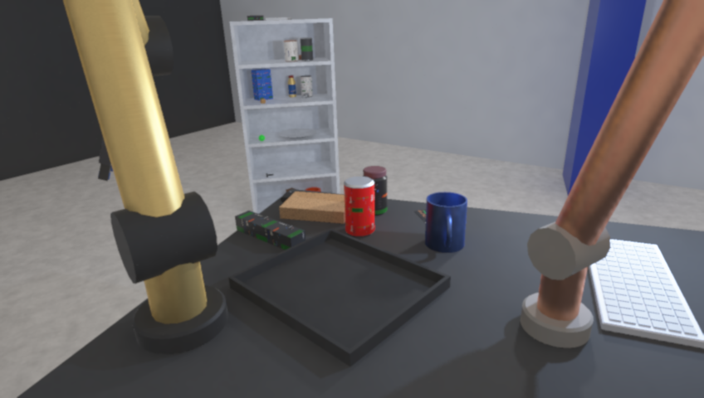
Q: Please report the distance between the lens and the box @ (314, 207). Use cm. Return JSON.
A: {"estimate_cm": 106.2}
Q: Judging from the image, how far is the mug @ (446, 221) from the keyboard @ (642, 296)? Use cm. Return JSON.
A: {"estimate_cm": 34.4}
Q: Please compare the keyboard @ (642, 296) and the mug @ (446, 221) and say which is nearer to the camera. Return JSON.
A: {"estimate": "keyboard"}
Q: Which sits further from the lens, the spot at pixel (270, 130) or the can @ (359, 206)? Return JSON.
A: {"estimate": "spot at pixel (270, 130)"}
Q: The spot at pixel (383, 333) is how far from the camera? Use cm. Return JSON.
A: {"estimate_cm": 65.6}
